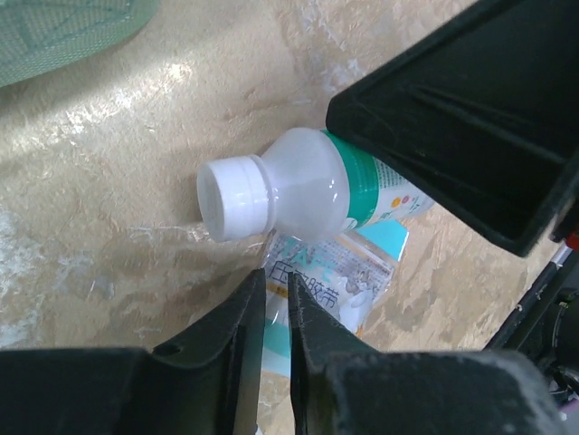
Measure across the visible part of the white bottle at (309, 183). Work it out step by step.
Physical size ~ 4.1 cm
Opposite edges: (295, 128), (325, 239)
Size in pixels = sqrt((325 - 295)**2 + (239 - 128)**2) = 115 px
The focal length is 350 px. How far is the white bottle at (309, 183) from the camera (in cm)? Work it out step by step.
Depth = focal length * physical size / size in pixels = 350 * 4.1 / 115 = 12.5 cm
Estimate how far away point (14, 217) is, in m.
0.114
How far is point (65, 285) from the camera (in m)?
0.123
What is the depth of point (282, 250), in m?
0.158
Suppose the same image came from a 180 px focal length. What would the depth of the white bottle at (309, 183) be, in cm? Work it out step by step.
Depth = focal length * physical size / size in pixels = 180 * 4.1 / 115 = 6.4 cm
